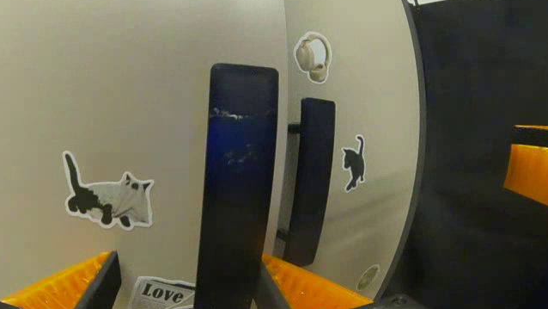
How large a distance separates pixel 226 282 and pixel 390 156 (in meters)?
0.24

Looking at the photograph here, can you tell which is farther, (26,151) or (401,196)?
(401,196)

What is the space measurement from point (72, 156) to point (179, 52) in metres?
0.08

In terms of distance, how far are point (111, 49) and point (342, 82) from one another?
0.680 ft

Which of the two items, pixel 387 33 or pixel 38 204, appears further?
pixel 387 33

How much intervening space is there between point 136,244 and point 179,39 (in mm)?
131

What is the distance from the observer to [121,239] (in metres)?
0.13

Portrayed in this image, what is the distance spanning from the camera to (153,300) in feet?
0.46

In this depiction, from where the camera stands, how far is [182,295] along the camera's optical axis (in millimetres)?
146

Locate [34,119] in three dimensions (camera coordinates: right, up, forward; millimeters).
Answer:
(-120, 19, 100)

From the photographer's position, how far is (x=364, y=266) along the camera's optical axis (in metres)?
0.30

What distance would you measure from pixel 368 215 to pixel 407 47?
0.787 feet

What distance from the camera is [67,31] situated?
10.1cm

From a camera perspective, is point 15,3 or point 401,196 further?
point 401,196

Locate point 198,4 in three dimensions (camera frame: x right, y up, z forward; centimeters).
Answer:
(-3.6, 9.6, 13.0)

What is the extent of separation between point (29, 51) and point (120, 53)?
5.5 cm

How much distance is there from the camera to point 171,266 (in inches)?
5.52

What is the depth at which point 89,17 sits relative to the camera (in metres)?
0.11

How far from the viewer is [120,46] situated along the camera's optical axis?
0.379 feet

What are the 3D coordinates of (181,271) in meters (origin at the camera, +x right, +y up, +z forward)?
(-0.049, -0.080, 0.143)

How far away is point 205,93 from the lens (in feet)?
0.45
